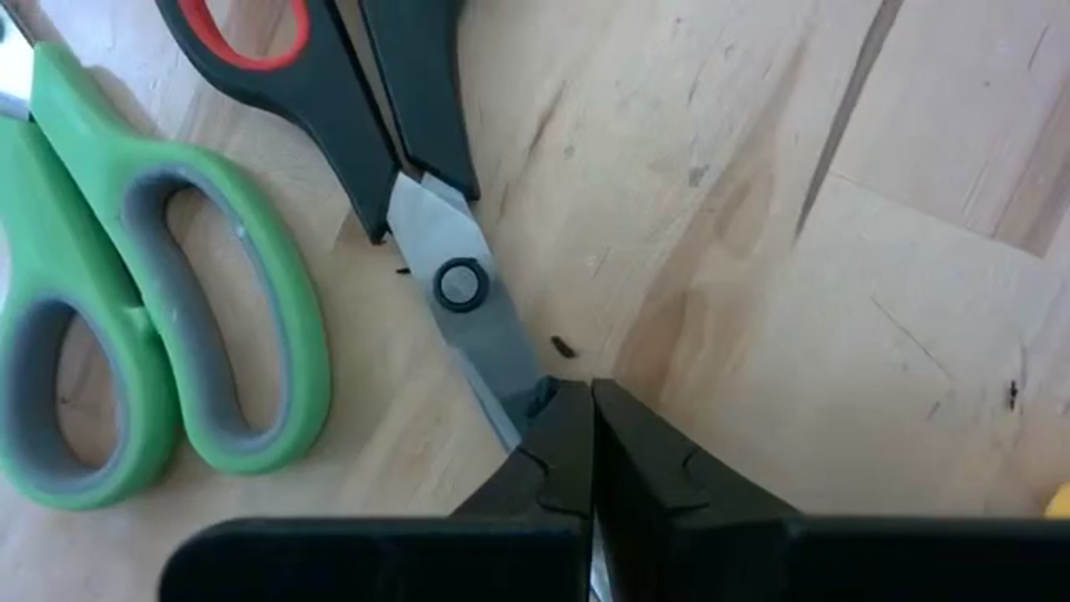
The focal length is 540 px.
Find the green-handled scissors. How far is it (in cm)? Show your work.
Position in the image: (91, 178)
Opposite edges: (10, 255), (298, 255)
Size in pixels = 298 - 10 = 288 px
Real size ~ 5.4 cm
Distance from the camera = focal length * real size / size in pixels = 540 * 5.4 / 288 = 10.1 cm
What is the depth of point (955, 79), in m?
0.094
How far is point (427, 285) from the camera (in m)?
0.096
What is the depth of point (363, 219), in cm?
9.6
